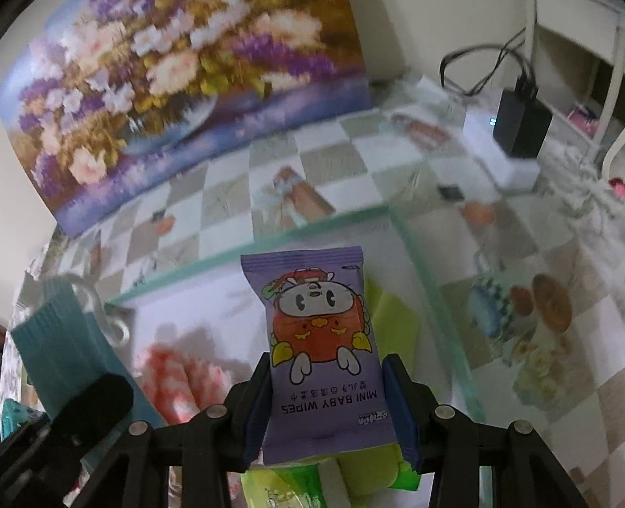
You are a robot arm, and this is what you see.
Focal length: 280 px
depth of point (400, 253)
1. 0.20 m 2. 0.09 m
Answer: 1. 0.20 m
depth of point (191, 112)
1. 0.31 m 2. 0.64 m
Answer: 1. 0.31 m
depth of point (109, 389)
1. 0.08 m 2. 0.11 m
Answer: 1. 0.08 m
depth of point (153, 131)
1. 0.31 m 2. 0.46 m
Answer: 1. 0.31 m
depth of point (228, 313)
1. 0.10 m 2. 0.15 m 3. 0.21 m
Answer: 3. 0.21 m
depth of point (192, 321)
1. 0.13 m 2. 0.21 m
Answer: 2. 0.21 m
